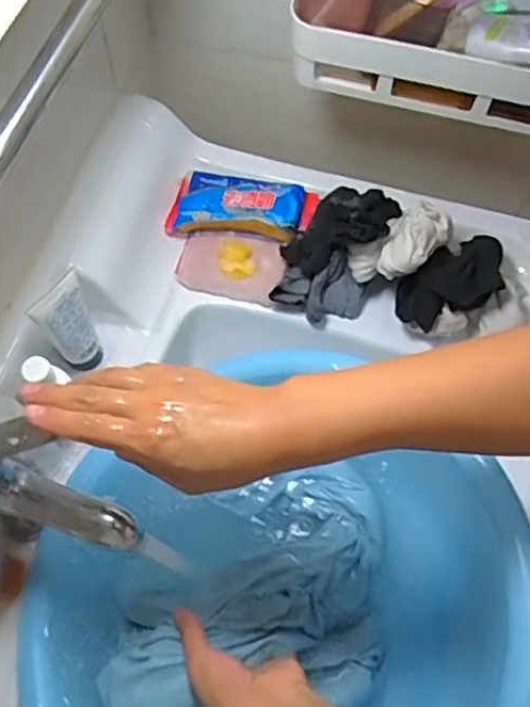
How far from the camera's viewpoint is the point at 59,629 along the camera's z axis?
0.52 meters

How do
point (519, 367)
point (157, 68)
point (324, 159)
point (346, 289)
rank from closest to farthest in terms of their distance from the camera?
point (519, 367), point (346, 289), point (157, 68), point (324, 159)

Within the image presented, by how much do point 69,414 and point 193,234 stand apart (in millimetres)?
319

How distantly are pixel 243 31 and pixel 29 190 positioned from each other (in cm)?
27.8

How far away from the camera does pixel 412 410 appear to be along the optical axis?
376 mm

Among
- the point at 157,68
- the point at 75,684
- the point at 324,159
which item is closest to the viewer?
the point at 75,684

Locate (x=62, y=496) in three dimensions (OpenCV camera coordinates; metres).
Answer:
(-0.142, 0.100, 0.467)

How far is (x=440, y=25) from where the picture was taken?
0.56 meters

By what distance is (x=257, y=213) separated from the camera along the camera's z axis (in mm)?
654

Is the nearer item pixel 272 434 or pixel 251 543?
pixel 272 434

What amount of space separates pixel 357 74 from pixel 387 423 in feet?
1.06

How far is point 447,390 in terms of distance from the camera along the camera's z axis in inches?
14.64

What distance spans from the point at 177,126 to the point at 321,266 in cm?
21.8

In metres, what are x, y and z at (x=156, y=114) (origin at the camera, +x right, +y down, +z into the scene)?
(-0.111, -0.244, 0.668)

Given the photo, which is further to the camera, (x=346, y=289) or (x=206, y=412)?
(x=346, y=289)

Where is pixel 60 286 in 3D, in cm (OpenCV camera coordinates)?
(-16.4, -5.4, 52.4)

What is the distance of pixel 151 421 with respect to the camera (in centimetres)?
39.7

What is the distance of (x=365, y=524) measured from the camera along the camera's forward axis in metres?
0.55

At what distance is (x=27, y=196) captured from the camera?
24.17 inches

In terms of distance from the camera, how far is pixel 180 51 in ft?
2.35

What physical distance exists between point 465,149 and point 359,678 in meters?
0.53

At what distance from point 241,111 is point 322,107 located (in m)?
0.10

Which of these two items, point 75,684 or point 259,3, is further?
point 259,3
